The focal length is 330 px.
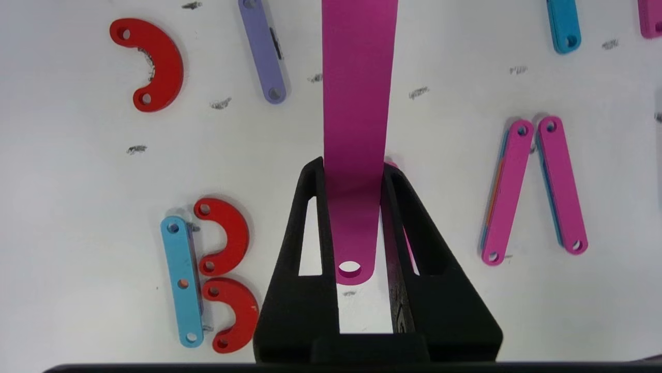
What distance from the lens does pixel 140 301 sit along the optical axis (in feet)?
0.97

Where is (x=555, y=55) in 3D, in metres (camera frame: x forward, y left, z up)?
(0.284, -0.196, 0.110)

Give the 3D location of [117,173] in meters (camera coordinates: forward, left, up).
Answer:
(0.277, 0.176, 0.009)

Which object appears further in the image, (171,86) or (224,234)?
(224,234)

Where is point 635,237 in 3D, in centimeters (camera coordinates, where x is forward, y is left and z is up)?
(31.4, -29.2, -5.0)

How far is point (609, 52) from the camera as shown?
28.6 cm

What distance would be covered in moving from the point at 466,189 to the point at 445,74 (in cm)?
10.1

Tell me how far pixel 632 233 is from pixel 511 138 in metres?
0.16

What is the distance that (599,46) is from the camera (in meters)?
0.28

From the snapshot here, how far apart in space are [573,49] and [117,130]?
385 mm

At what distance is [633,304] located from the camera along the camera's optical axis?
32.5 centimetres

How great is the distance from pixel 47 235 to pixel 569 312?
0.48 meters

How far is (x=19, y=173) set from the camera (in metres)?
0.27

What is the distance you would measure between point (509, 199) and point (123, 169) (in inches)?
12.96

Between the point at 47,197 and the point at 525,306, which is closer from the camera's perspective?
the point at 47,197

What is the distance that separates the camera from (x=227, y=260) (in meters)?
0.29

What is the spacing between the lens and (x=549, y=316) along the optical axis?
1.055 feet

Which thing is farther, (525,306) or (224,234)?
(525,306)

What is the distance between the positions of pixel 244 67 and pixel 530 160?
261mm

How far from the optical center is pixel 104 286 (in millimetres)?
291

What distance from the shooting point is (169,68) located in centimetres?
26.1
